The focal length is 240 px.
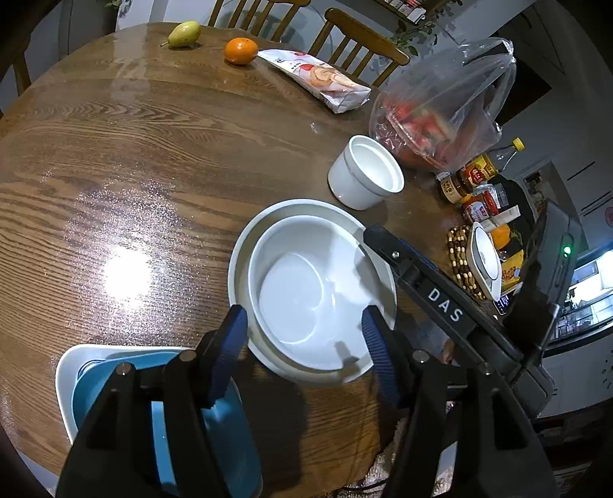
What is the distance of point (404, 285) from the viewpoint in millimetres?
115

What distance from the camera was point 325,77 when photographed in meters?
0.32

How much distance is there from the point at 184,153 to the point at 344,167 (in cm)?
17.6

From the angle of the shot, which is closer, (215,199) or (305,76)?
(215,199)

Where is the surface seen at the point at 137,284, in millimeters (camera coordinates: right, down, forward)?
(-135, 27, 149)

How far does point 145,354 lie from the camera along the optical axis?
11.5 cm

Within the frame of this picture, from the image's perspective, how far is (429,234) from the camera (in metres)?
0.37

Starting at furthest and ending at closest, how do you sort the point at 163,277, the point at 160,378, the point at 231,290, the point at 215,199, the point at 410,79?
1. the point at 410,79
2. the point at 215,199
3. the point at 163,277
4. the point at 231,290
5. the point at 160,378

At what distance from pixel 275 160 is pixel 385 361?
24.2 cm

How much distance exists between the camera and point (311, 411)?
176mm

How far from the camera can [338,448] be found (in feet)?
0.55

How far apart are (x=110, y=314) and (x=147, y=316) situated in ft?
0.11

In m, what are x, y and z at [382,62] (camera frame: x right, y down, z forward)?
(0.447, -1.132, 1.026)

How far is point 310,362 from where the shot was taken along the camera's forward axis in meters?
0.14

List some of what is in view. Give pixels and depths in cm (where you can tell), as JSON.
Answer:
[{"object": "wider white bowl", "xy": [235, 264], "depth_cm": 13.8}, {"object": "white tray", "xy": [66, 380]}]

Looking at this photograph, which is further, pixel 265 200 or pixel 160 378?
pixel 265 200

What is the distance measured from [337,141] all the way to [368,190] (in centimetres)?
14.1

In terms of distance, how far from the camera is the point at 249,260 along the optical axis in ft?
0.48
